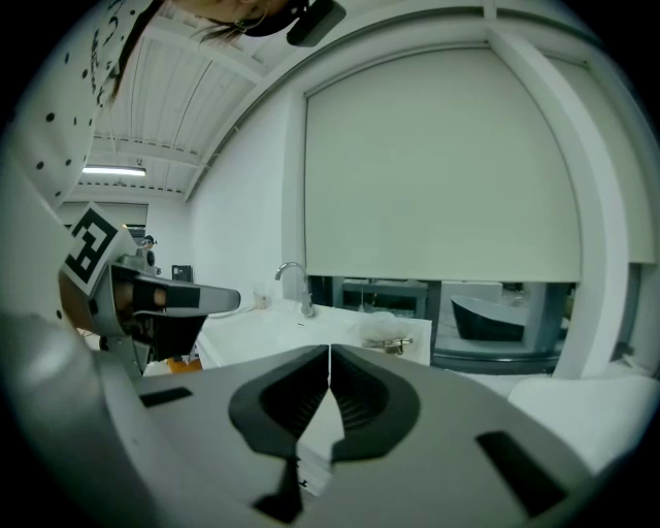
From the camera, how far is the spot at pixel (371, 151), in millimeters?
About 735 millimeters.
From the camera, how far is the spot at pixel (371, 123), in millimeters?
About 712 millimeters.
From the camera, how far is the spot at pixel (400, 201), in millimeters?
About 683 millimeters.
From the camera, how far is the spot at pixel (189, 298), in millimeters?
About 112 millimeters.
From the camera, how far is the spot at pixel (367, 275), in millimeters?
About 799 millimeters.
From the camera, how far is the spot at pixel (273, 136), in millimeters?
About 926 millimeters.
